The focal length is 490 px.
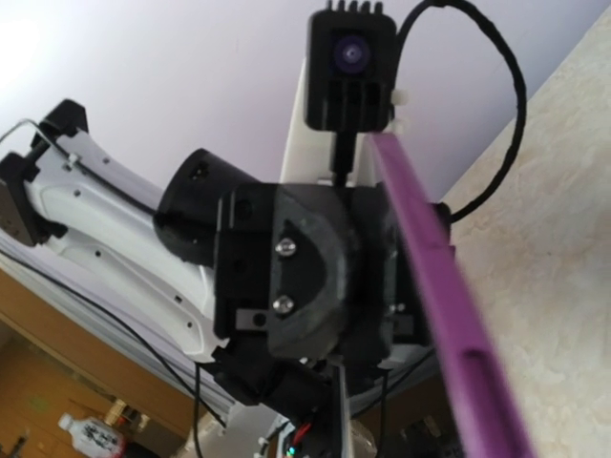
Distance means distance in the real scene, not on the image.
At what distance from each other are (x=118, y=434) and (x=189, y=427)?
2.552ft

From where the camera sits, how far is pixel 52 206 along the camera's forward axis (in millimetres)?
338

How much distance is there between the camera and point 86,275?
756 millimetres

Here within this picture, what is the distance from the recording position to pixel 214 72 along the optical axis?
2.045 ft

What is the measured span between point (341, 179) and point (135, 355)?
67.9 centimetres

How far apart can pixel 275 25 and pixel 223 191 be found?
1.318ft

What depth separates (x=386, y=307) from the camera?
4.98 inches

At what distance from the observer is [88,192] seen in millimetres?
330

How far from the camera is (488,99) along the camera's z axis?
612mm

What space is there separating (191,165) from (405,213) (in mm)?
205

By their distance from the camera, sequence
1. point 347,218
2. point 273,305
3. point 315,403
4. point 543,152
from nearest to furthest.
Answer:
point 347,218 → point 273,305 → point 543,152 → point 315,403

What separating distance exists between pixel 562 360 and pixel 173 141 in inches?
21.76

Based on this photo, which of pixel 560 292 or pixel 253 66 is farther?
pixel 253 66

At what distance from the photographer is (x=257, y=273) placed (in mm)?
197

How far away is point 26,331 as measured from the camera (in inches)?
58.24

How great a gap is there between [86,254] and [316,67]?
1.047 feet

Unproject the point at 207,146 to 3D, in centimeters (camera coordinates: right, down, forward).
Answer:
(-13.0, -11.6, 66.7)

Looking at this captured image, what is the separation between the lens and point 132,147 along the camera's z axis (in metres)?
0.669

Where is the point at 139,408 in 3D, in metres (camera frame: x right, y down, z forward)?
(-0.556, 0.620, 1.580)

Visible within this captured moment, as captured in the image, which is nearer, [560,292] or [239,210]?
[239,210]

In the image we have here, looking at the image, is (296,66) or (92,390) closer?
(296,66)

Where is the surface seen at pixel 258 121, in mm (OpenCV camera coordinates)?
(-57, -145, 647)

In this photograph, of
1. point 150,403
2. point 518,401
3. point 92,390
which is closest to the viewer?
point 518,401
